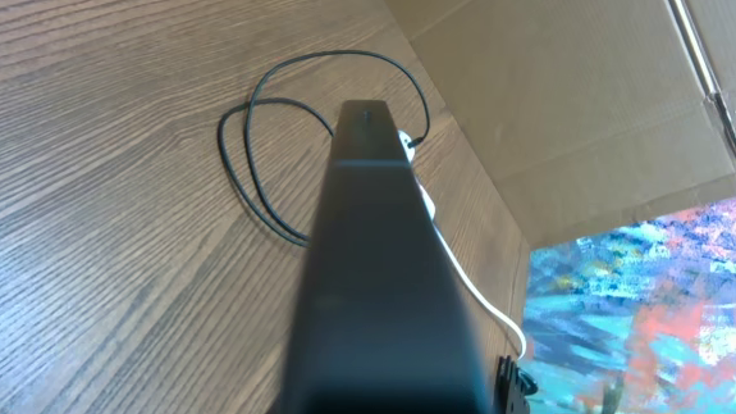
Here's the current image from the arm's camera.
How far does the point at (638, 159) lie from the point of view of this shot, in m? approx. 0.85 m
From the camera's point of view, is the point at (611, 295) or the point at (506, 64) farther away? the point at (611, 295)
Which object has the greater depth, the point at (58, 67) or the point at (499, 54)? the point at (499, 54)
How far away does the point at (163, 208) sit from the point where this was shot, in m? approx. 0.36 m
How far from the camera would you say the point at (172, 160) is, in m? approx. 0.38 m
